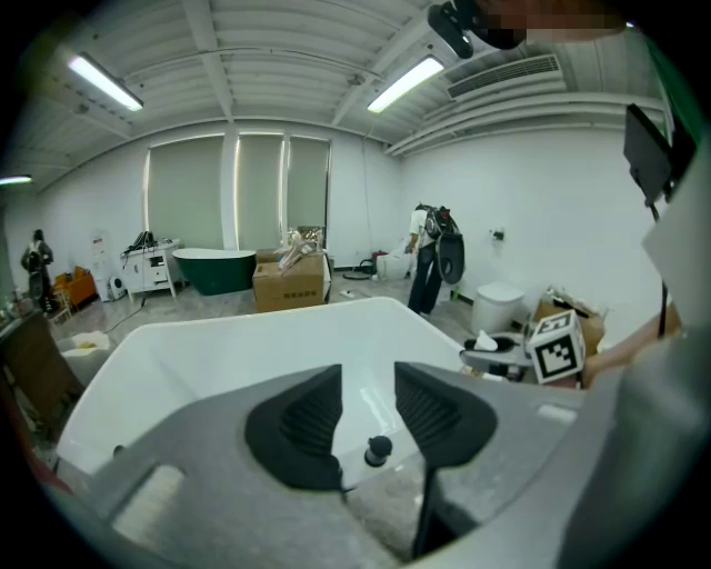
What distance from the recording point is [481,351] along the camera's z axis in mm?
235

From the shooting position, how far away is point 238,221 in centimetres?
247.2

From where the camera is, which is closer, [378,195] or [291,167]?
[291,167]

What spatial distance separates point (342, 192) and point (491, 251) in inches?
109.24

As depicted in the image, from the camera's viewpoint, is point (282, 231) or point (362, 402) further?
point (282, 231)

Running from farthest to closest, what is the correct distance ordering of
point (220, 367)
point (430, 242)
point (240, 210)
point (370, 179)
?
point (370, 179) → point (240, 210) → point (430, 242) → point (220, 367)

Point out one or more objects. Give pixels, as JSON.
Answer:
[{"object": "round black tap knobs", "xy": [380, 449]}]

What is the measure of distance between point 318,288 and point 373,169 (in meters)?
2.851

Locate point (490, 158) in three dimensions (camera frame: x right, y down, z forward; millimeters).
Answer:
(1842, -1776, 1769)

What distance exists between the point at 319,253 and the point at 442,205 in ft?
7.585

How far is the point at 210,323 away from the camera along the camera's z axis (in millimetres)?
600

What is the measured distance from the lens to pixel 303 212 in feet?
9.585

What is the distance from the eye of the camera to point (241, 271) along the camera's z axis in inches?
83.29

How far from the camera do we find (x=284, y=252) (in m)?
2.131

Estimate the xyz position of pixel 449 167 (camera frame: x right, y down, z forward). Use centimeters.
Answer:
(147.4, -195.1, 239.4)

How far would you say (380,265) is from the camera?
300.6 cm

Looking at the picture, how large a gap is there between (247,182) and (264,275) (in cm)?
207.0

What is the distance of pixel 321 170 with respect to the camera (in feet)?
9.188
